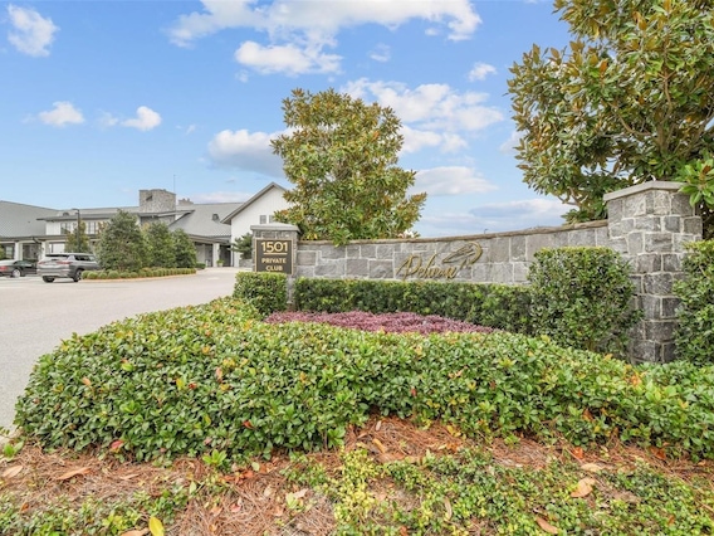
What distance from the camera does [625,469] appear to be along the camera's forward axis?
2231 millimetres

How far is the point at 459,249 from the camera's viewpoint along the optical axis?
21.3 ft

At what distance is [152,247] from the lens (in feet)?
78.6

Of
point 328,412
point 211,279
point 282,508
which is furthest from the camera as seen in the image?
point 211,279

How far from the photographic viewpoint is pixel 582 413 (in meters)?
2.53

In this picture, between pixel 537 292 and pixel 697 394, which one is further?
pixel 537 292

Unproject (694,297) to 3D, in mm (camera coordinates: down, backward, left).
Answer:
(262, -3425, -2993)

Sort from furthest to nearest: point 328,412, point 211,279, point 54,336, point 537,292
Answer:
point 211,279 → point 54,336 → point 537,292 → point 328,412

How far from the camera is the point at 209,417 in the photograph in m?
2.55

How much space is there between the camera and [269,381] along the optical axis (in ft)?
8.65

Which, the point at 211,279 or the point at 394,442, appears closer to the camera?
the point at 394,442

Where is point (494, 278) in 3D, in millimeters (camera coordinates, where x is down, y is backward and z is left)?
(163, -6020, -2102)

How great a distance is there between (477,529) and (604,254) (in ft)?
10.2

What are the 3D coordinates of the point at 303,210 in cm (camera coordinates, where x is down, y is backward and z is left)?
(-122, -859, 112)

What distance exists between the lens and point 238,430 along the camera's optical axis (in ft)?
8.25

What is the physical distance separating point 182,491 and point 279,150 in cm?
867

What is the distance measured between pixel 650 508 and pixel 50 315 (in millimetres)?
10948

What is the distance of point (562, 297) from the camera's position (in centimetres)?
400

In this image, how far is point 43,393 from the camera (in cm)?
295

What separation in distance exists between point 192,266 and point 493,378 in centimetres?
2884

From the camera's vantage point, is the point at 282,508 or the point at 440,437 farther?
the point at 440,437

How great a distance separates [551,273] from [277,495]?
132 inches

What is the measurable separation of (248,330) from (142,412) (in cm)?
101
